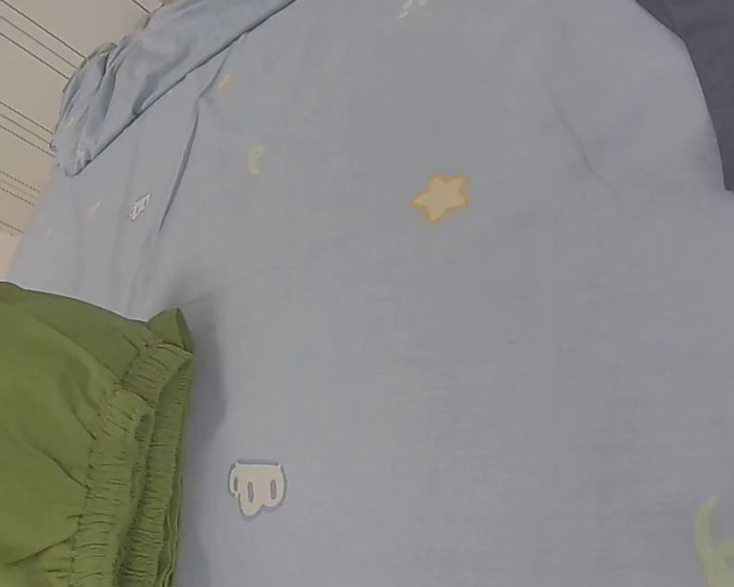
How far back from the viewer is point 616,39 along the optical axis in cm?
25.4

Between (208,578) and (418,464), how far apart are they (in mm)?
166

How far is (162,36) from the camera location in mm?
800

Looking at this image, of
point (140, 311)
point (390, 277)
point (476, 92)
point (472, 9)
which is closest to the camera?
point (390, 277)

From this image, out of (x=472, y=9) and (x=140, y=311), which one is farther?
(x=140, y=311)

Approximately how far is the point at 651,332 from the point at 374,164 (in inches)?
8.48

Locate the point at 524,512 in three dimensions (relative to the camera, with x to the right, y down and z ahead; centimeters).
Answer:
(6.1, 8.6, 16.7)

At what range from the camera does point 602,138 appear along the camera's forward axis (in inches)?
8.92

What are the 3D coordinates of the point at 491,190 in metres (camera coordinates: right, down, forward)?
(0.066, -0.057, 0.254)

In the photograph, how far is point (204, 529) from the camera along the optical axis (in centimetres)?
27.7

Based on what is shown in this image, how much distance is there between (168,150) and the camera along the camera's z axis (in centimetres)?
61.1

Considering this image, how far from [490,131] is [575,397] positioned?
17.1cm

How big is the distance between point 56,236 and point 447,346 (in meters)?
0.920

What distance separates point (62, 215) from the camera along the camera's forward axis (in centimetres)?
89.8

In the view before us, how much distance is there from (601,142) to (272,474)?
0.254 metres

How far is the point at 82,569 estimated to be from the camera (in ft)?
0.774

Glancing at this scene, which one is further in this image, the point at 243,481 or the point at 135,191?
the point at 135,191

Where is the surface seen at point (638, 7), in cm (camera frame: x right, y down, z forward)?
(16.0, -19.0, 25.6)

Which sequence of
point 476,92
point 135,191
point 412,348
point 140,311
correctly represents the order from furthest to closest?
1. point 135,191
2. point 140,311
3. point 476,92
4. point 412,348

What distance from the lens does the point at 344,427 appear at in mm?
242

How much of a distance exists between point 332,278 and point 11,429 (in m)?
0.220

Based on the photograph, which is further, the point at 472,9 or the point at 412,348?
the point at 472,9

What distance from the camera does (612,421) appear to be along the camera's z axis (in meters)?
0.162
